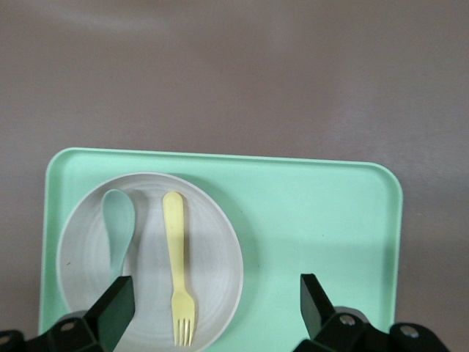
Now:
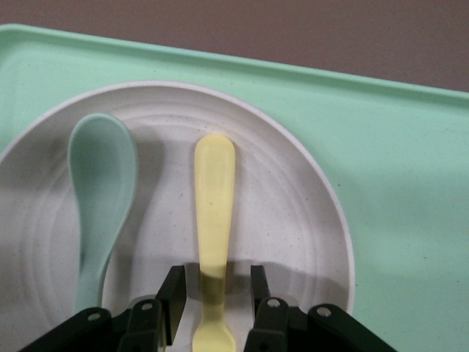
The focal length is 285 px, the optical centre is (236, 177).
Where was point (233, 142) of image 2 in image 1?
[181, 195]
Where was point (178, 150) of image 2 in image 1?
[155, 201]
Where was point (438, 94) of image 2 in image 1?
[283, 160]
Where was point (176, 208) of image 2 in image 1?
[157, 231]
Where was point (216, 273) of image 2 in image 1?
[178, 263]
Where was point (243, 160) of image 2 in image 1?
[188, 203]
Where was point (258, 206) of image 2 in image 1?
[198, 226]
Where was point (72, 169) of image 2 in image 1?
[104, 216]
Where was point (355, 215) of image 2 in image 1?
[251, 227]
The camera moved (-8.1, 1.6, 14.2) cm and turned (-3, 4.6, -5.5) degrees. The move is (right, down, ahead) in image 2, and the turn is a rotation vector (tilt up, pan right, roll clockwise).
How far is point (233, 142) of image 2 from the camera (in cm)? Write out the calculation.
Match in image 1: (181, 195)
Lens distortion: small
Without the rotation = (181, 195) rotated by (3, -4.6, 5.5) degrees = (156, 174)
Shift in x = 156 − 233 = -77 px
Pixels from centre = 156 − 236 = -80 px
Depth = (focal length × move right − pixels from centre × move ahead) ÷ shift = (285 × (-8.1) − (-80) × 14.2) ÷ (-77) = (-2308.5 − (-1136)) ÷ (-77) = -1172.5 ÷ (-77) = 15.2 cm
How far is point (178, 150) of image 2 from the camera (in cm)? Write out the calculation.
Match in image 1: (155, 201)
Lens distortion: small
Without the rotation = (155, 201) rotated by (3, -4.6, 5.5) degrees = (129, 177)
Shift in x = 129 − 178 = -49 px
Pixels from centre = 129 − 236 = -107 px
Depth = (focal length × move right − pixels from centre × move ahead) ÷ shift = (285 × (-8.1) − (-107) × 14.2) ÷ (-49) = (-2308.5 − (-1519.4)) ÷ (-49) = -789.1 ÷ (-49) = 16.1 cm
